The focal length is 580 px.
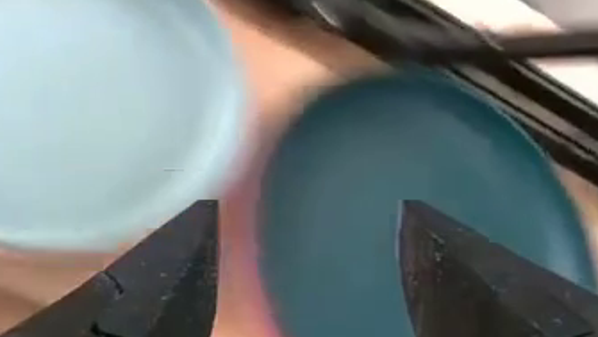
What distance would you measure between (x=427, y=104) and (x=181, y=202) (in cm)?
13.9

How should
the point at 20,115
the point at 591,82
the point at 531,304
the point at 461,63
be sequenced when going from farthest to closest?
the point at 591,82
the point at 461,63
the point at 20,115
the point at 531,304

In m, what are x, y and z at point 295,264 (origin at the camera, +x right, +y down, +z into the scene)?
(-0.002, 0.040, 0.246)

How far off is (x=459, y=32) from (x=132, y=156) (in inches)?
10.55

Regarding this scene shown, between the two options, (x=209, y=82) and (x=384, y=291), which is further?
(x=209, y=82)

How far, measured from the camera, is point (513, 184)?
12.22 inches

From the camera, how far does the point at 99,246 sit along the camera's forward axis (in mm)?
228

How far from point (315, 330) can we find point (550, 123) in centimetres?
30.3

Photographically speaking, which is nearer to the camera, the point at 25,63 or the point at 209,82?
the point at 25,63

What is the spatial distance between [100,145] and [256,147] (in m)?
0.079

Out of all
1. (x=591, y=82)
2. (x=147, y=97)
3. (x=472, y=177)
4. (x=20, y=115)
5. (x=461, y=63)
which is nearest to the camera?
(x=20, y=115)

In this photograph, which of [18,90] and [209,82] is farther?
[209,82]

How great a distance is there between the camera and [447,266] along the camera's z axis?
85 mm

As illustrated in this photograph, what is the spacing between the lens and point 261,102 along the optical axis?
31.9 cm

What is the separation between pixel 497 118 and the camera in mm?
317

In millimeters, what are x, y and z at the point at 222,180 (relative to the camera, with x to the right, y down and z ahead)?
(-38, 6, 281)

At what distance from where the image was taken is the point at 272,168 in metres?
0.252

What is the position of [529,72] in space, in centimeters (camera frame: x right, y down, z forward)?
(17.2, -7.3, 43.8)

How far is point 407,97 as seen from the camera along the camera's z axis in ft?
0.983

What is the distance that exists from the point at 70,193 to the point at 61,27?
0.086 meters

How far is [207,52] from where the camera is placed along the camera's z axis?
298mm

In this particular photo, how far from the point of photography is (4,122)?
24.6 centimetres

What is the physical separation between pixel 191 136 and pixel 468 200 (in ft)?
0.470
